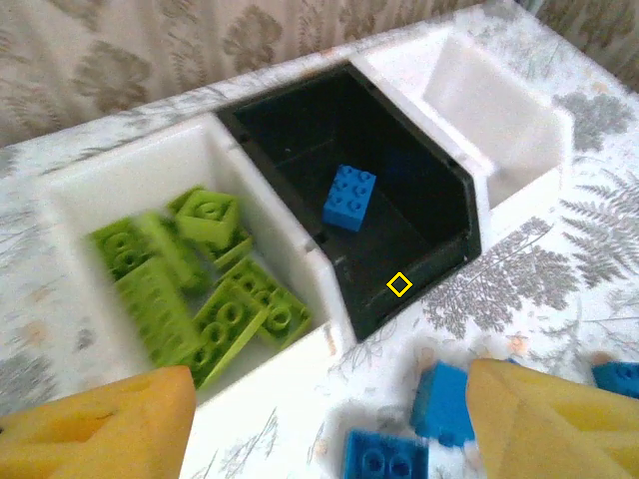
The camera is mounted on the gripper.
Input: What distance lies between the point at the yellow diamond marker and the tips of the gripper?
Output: 17.0 centimetres
